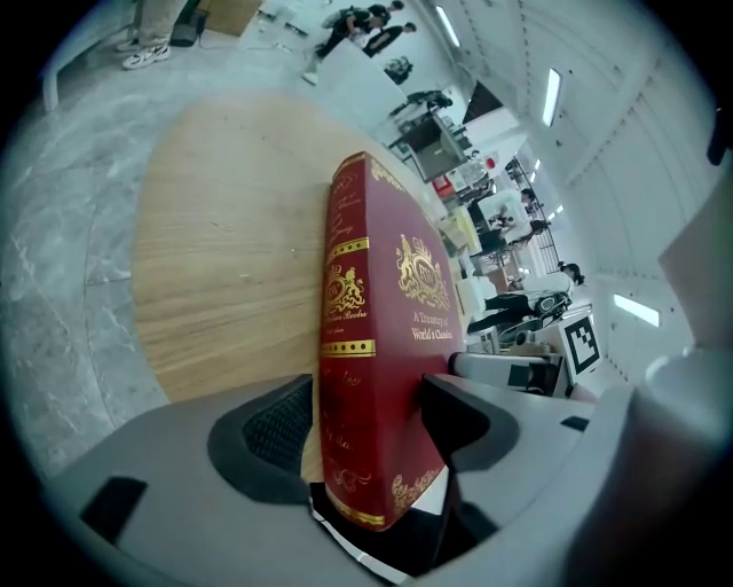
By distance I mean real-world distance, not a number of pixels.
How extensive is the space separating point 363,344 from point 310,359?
0.147 feet

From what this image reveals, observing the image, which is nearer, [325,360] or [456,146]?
[325,360]

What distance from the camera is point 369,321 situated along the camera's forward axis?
0.297 feet

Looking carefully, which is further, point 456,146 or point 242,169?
point 456,146

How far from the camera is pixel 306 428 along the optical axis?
0.245 feet

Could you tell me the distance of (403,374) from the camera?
0.096 meters

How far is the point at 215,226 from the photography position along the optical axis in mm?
79

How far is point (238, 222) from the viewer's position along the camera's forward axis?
0.090 meters

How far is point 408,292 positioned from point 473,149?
198.42 inches

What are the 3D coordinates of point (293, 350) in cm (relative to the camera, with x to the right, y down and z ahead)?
(-4.7, 3.7, 10.1)

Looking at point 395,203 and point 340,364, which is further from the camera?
point 395,203

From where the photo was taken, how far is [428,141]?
1.743 metres

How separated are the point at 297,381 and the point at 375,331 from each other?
0.046 meters

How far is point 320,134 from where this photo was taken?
172mm

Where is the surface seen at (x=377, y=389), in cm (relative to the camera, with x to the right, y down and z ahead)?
(0.4, 4.7, 7.7)

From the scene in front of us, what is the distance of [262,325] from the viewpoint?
0.299 ft

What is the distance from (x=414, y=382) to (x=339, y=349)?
58 mm

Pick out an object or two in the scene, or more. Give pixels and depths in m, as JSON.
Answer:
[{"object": "book", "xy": [384, 343], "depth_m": 0.091}]
